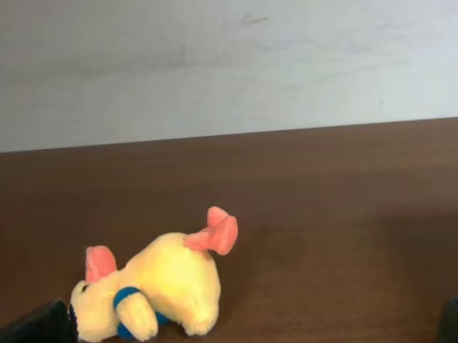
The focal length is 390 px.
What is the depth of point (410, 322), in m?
0.286
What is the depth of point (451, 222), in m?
0.380
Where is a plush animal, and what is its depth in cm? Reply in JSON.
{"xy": [165, 289], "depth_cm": 28.3}
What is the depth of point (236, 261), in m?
0.364
